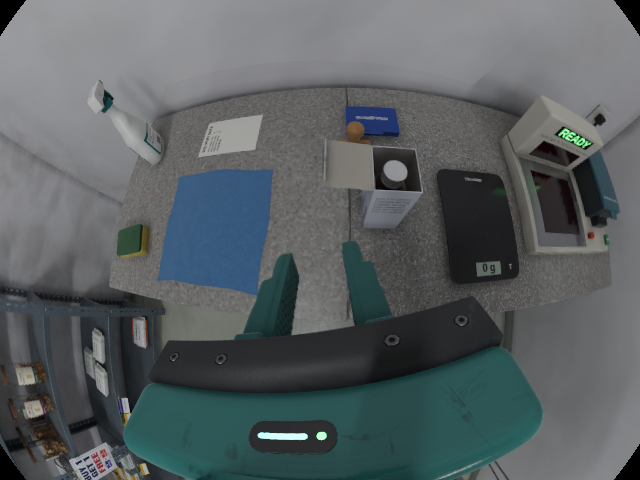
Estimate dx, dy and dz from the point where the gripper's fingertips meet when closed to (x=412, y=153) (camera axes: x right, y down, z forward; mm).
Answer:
(118, -124, 109)

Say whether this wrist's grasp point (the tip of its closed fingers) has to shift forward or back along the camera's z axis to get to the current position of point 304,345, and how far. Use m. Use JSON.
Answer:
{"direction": "back", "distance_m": 0.092}

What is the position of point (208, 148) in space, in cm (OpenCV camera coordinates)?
(-26.1, -21.4, 46.2)

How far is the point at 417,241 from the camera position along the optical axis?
0.374m

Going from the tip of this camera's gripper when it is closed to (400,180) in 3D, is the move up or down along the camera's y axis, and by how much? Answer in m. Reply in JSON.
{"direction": "up", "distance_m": 0.083}

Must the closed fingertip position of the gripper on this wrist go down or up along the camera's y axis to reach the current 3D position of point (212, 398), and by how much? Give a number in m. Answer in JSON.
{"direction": "down", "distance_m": 0.028}

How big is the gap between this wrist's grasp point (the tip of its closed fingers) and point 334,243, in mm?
235

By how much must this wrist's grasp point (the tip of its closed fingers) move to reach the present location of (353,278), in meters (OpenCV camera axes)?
(0.016, 0.005, -0.045)

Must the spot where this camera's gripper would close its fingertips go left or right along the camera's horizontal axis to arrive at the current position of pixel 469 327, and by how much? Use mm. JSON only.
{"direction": "right", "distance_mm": 40}

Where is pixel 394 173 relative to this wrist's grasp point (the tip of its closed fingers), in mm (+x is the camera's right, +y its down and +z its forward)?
(88, -92, 100)

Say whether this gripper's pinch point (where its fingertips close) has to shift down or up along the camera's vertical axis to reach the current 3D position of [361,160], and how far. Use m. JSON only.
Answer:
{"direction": "up", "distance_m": 0.105}

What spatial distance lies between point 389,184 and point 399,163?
29 millimetres

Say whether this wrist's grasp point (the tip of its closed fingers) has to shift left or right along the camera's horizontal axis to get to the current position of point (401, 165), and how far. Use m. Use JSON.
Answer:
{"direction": "right", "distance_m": 0.098}

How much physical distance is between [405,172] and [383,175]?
0.089 feet

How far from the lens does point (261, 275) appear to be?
384 millimetres

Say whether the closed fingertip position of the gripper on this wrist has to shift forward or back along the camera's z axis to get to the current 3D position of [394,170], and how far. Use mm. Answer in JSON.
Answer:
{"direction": "forward", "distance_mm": 101}

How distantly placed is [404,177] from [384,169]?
0.084 feet

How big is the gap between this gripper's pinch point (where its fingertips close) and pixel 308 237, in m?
0.241

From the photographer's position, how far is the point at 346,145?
0.829ft

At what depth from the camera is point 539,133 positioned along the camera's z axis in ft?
0.875
